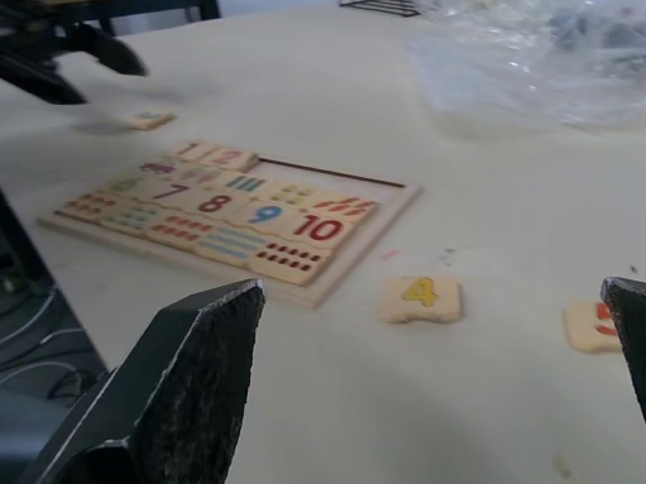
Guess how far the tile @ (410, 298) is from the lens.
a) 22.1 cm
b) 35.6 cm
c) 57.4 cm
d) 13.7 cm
a

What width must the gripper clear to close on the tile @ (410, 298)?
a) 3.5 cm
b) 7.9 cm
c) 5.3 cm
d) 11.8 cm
a

